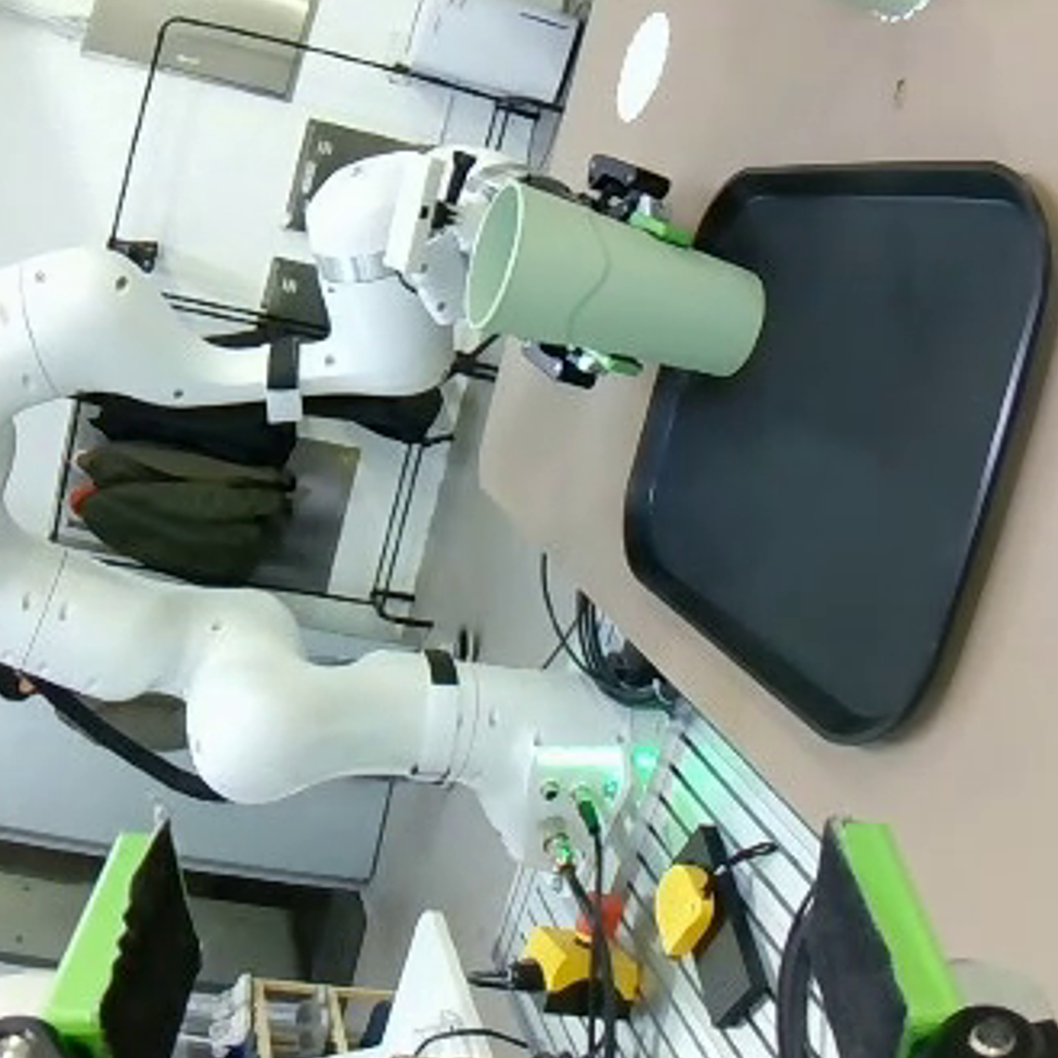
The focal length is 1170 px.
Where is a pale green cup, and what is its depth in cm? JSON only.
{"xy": [564, 271], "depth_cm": 62.0}
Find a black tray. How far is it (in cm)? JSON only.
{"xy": [805, 512], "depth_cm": 57.8}
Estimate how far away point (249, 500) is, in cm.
406.9
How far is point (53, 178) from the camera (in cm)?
403.6
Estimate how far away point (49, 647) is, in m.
0.884
